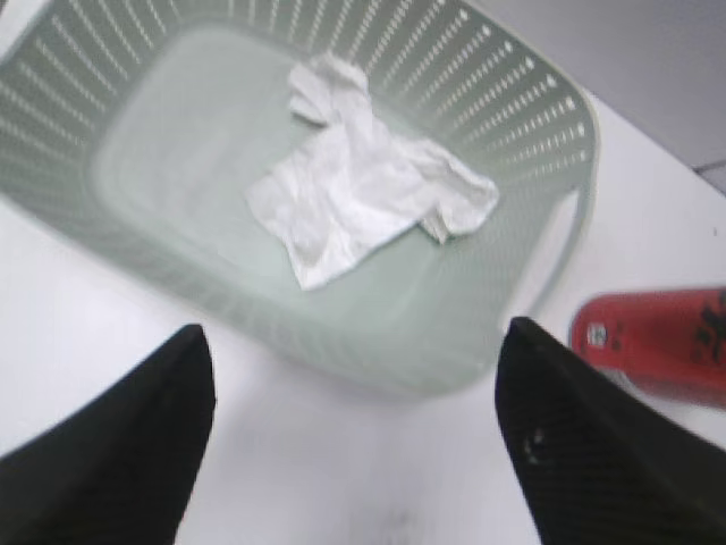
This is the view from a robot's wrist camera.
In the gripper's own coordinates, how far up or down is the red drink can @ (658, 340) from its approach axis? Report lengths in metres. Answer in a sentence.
In the gripper's own frame, the vertical correction needed to align with the red drink can @ (658, 340) is 0.059 m down.
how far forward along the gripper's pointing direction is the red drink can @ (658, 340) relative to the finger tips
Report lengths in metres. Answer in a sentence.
Projected onto the approach axis, the distance from the fingertips to the red drink can @ (658, 340) comes to 0.098 m.
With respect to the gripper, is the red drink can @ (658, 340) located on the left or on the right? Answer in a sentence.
To line up with the red drink can @ (658, 340), the gripper must shift right.
